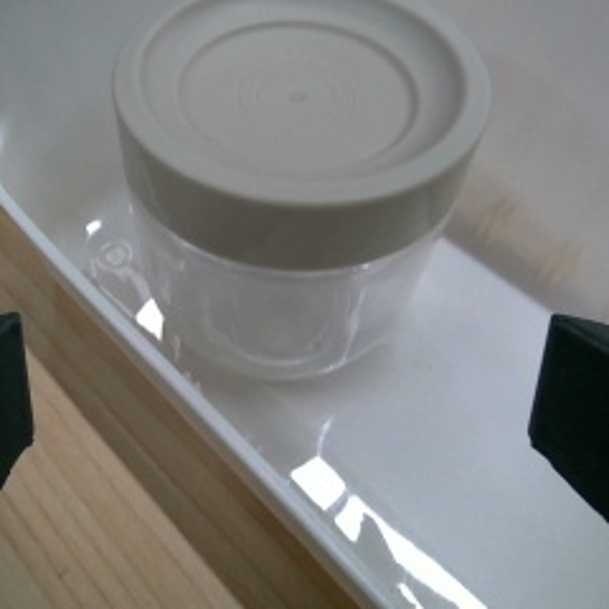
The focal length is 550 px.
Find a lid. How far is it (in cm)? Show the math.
Location: (303, 105)
Opposite edges: (120, 134), (478, 134)
Span in pixels = 478 − 120 = 358 px
True span ≈ 7.0 cm
Depth = focal length × true span ÷ span in pixels = 550 × 7.0 ÷ 358 = 10.8 cm
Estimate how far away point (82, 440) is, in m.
0.167
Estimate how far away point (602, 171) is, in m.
0.163
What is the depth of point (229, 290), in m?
0.128
